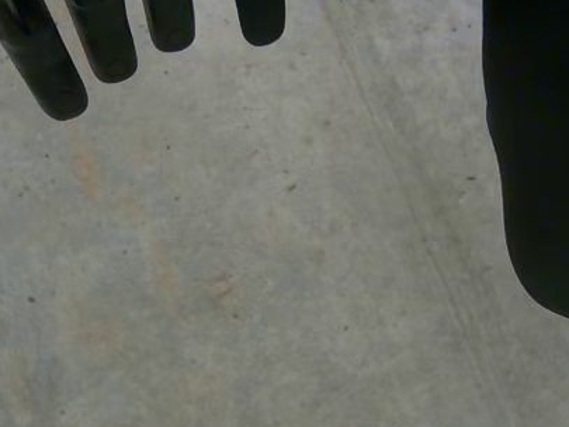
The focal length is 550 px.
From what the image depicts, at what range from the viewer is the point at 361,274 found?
63.1cm

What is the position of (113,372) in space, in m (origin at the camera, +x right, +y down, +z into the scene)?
(-0.182, 0.169, 0.575)

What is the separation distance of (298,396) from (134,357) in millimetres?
182

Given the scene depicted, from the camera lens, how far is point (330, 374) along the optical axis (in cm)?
60.2

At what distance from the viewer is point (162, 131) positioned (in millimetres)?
636

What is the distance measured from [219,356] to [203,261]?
0.104 metres

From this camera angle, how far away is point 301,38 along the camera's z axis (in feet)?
2.234

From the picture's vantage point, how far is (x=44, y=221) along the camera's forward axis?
0.599 m

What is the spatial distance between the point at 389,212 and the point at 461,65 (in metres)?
0.219

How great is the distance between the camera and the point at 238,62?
664mm

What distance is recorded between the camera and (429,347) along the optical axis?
622mm

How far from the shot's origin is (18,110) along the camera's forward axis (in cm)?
61.9

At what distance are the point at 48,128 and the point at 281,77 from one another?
277mm

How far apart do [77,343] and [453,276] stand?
0.426 m

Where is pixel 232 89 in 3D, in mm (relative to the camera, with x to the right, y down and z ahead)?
(-62, -147, 656)

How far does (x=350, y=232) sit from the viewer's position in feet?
2.098

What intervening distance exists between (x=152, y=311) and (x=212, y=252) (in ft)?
0.301

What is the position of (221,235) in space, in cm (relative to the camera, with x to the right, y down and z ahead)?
(-7.1, 2.5, 62.0)
